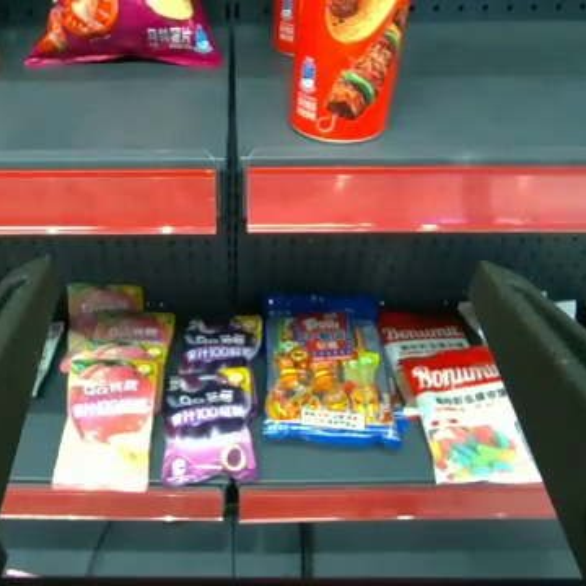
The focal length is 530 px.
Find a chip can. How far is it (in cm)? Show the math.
Pixel: (349, 31)
Edges: (295, 61), (395, 74)
Apparent size = √((395 - 295)² + (74 - 61)²) = 101 px
Real size ≈ 6.1 cm
Distance from the camera = focal length × real size / apparent size = 530 × 6.1 / 101 = 32.0 cm
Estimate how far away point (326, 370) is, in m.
0.679
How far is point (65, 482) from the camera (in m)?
0.606
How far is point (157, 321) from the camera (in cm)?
76.3
